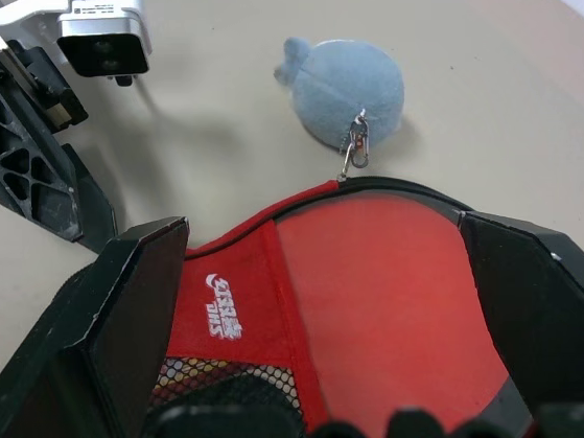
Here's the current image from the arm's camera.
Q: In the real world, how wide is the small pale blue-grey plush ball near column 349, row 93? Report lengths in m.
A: 0.070 m.
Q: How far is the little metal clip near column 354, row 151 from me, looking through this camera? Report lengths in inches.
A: 10.2 in.
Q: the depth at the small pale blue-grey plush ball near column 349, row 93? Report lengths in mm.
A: 243 mm.
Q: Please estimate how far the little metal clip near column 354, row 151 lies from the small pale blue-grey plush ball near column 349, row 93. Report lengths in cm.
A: 3.7 cm.
